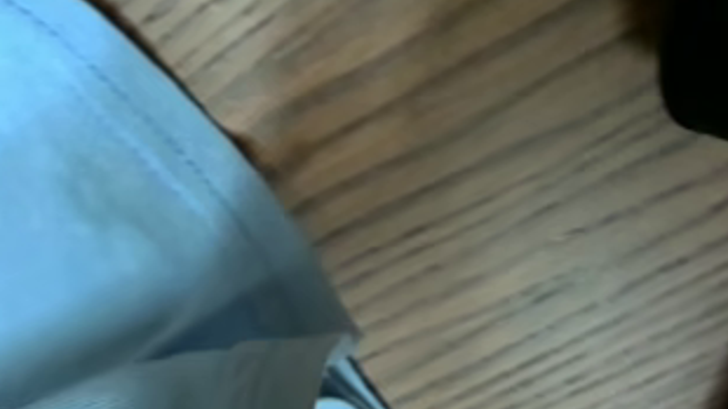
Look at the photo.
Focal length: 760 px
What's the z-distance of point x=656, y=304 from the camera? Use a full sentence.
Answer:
Point x=656, y=304 sits 16.7 cm from the camera.
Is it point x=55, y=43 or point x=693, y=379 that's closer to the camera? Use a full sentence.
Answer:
The nearer to the camera, of point x=55, y=43 and point x=693, y=379, is point x=55, y=43.
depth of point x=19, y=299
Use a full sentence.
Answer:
The camera sees point x=19, y=299 at a depth of 16.1 cm.
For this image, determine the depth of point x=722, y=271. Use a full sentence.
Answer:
Relative to the camera, point x=722, y=271 sits at a depth of 16.3 cm.
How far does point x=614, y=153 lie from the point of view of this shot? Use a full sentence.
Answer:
Seen from the camera, point x=614, y=153 lies at a depth of 15.2 cm.
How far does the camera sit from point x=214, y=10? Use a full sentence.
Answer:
The camera is separated from point x=214, y=10 by 14.1 cm.
